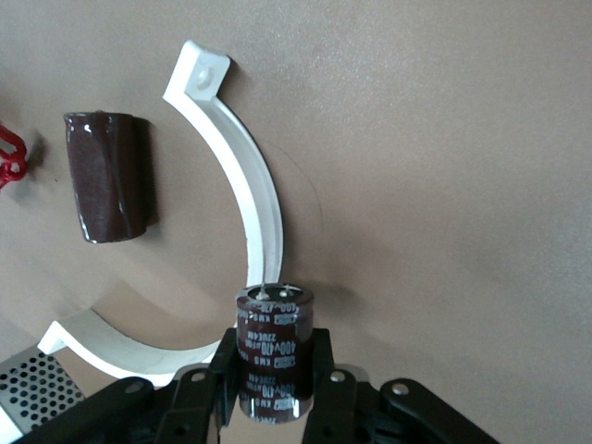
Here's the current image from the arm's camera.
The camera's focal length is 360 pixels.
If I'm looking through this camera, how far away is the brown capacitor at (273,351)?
Around 12.7 cm.

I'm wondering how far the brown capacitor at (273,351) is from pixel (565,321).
Best guess: 11.6 cm.

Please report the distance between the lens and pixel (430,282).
Somewhere near 15.4 cm.

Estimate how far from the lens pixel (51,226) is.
Estimated at 22.0 cm.

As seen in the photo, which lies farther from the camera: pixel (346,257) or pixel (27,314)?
Farther: pixel (27,314)

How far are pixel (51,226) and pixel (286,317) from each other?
Approximately 17.9 cm.

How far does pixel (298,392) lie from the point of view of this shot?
It's about 13.1 cm away.

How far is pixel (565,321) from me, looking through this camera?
That's 14.1 cm.

